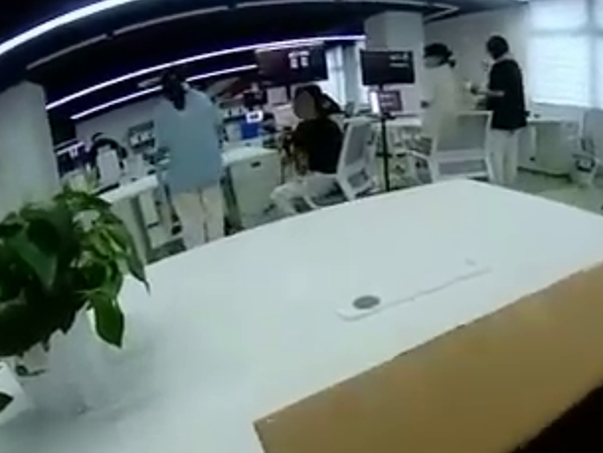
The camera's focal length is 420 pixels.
Along the optical axis, what's the offset from the spot at pixel x=155, y=240 to the spot at pixel x=129, y=165? Use a full sentence. Answer: Measured from the camera, the spot at pixel x=129, y=165 sits behind the spot at pixel x=155, y=240 by 158.4 centimeters.
Along the viewing direction, how far away is the spot at pixel x=430, y=175? Use a full sentence. Answer: The spot at pixel x=430, y=175 has a depth from the camera of 281.3 centimeters.
Depth to the spot at pixel x=62, y=402, please. Use a full sentence. Answer: The z-distance from the camera to the spot at pixel x=62, y=402 is 48.7 centimeters.
